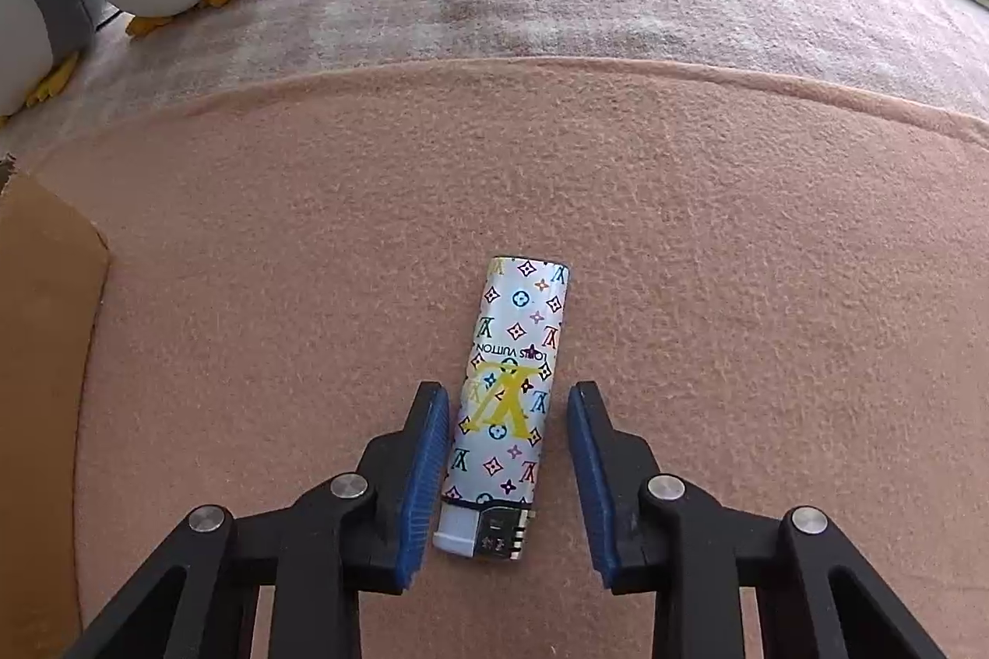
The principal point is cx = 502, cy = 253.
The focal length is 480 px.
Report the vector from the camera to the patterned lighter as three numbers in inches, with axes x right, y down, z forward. (0.0, 1.0, 4.7)
